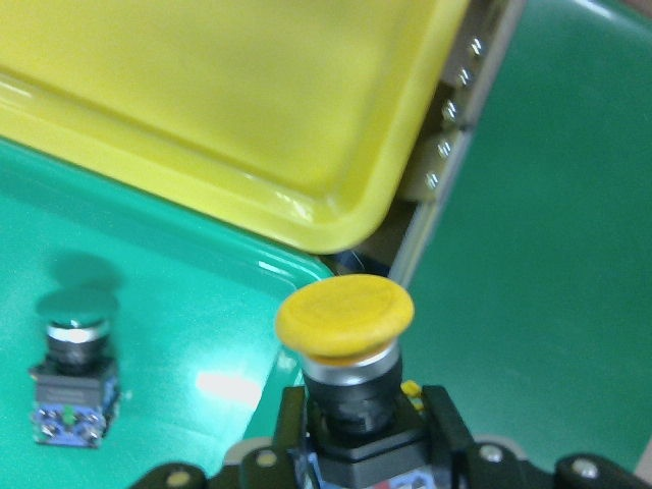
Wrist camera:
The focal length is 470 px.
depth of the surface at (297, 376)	10 inches.
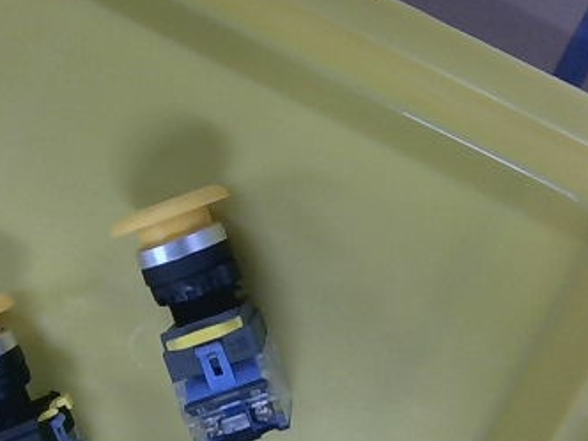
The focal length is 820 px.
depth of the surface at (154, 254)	10 inches.
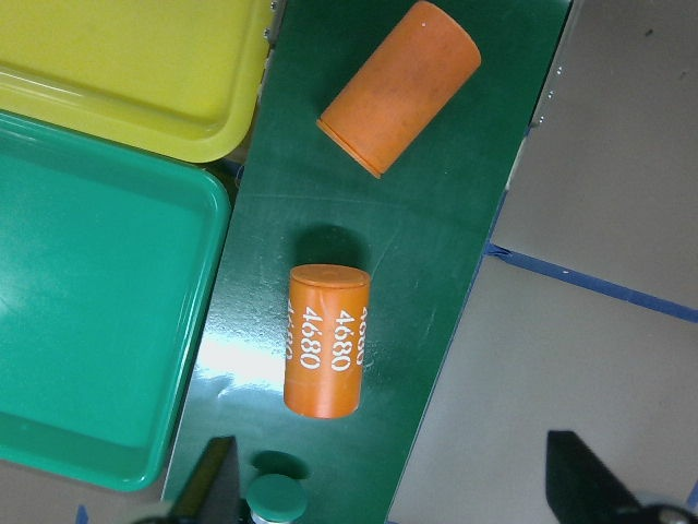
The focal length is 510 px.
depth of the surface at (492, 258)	15 inches.
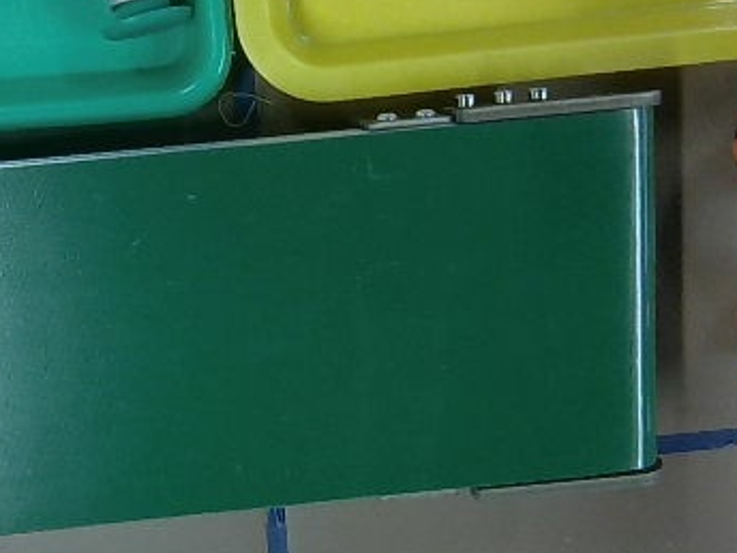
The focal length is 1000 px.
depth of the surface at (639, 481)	17 inches.
